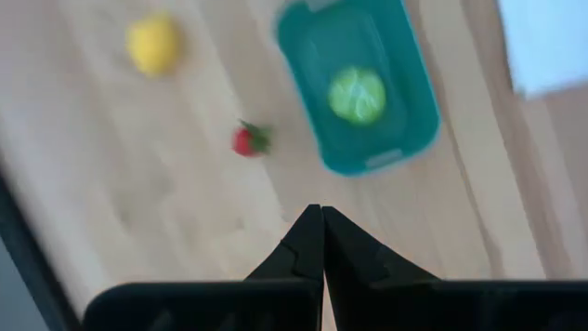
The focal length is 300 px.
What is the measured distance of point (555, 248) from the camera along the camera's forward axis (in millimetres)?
300

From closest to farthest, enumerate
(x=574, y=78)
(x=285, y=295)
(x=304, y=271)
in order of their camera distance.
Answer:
(x=285, y=295)
(x=304, y=271)
(x=574, y=78)

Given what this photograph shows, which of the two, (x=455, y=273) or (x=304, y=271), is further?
(x=455, y=273)

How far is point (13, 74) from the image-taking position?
33.8 cm

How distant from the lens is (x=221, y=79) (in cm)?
31.3

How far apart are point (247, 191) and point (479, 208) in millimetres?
242

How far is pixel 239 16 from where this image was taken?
0.991ft

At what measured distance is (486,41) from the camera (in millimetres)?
280

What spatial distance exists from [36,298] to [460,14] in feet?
1.844

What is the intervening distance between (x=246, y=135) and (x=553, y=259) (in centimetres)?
33.6

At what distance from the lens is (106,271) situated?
0.362 metres

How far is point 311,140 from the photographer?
1.021ft

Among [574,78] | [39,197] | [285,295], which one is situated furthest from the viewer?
[39,197]

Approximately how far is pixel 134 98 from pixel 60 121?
0.095 metres

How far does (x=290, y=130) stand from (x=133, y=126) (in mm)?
175

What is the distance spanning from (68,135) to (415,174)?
38.5 centimetres

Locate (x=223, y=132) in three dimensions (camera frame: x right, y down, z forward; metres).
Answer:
(-0.075, -0.035, 0.321)

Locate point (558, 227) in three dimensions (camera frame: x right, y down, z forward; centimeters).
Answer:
(26.7, 6.2, 29.6)

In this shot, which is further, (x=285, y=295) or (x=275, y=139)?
(x=275, y=139)

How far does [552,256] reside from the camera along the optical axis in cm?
30.1

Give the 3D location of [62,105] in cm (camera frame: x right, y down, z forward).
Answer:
(-26.0, -6.7, 33.8)

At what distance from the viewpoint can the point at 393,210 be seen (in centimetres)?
31.2

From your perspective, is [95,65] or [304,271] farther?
[95,65]
